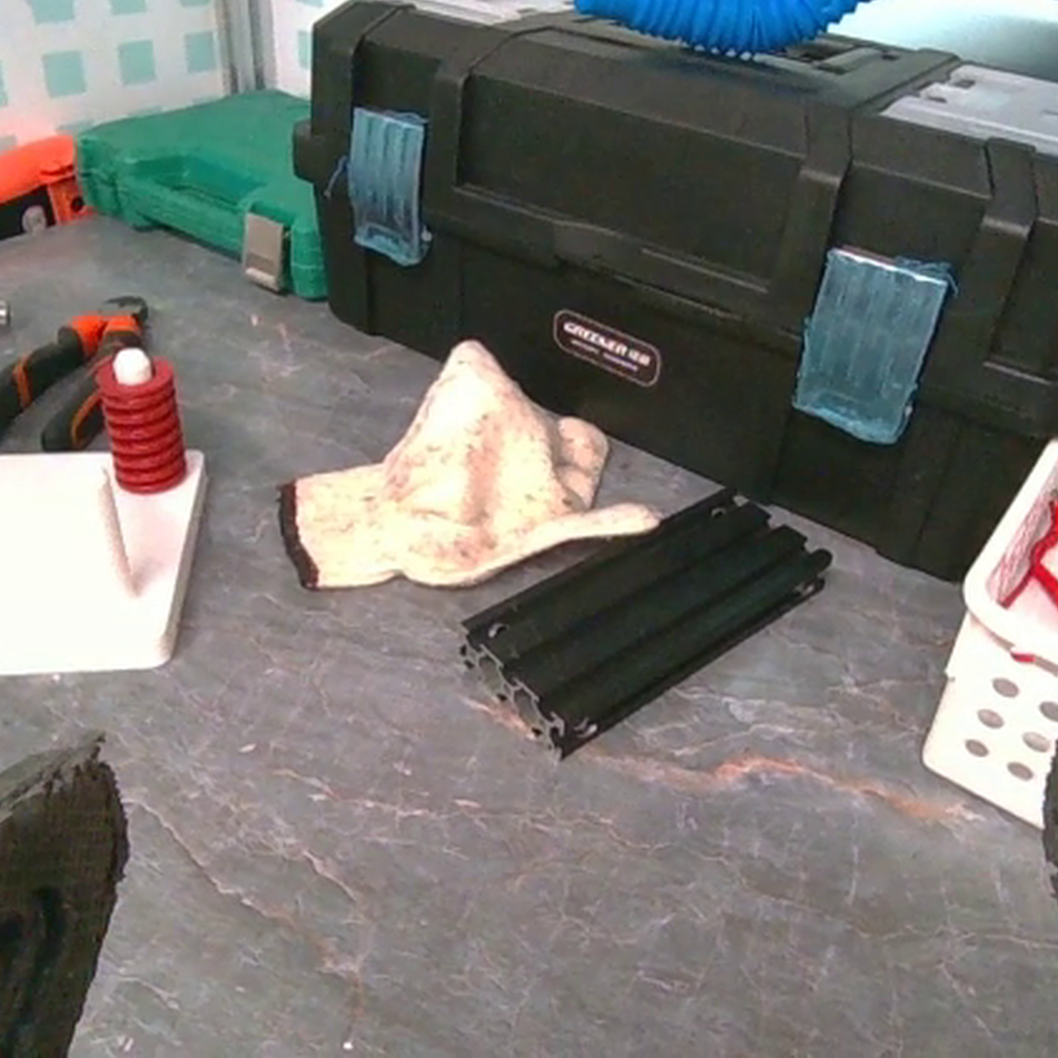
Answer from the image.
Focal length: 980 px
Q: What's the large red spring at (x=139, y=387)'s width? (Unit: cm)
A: 2.9 cm.
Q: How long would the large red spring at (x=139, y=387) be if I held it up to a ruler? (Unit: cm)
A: 6.1 cm.
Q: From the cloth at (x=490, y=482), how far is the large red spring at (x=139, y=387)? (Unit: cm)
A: 14.5 cm.
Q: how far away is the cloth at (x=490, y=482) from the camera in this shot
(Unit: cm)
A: 41.3 cm.
